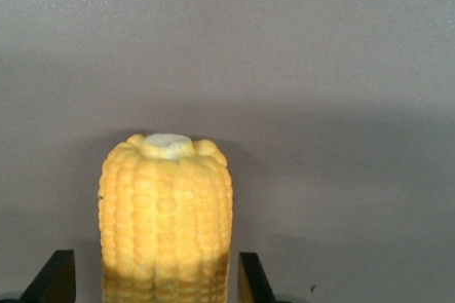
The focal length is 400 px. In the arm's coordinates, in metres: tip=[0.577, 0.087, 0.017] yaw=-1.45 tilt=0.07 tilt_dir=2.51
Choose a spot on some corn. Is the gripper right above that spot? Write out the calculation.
Corn: pixel (164, 248)
Where the gripper would land: (159, 270)
Offset right in the picture ~ 0.005 m
Offset up in the picture ~ 0.024 m
Picture right, in the arm's axes = (cos(yaw), sin(yaw)) = (cos(-1.45), sin(-1.45)) = (0.121, -0.993)
Picture up, in the arm's axes = (-sin(yaw), cos(yaw)) = (0.993, 0.121)
Move = offset right * picture right + offset up * picture up = 0.005 * (0.121, -0.993) + 0.024 * (0.993, 0.121) = (0.024, -0.002) m
New position = tip + move = (0.577, 0.087) + (0.024, -0.002) = (0.601, 0.085) m
Distance to move = sqrt(0.024**2 + (-0.002)**2) = 0.024 m
Lined up (within 0.02 m)? 0.024 >= 0.02, so no
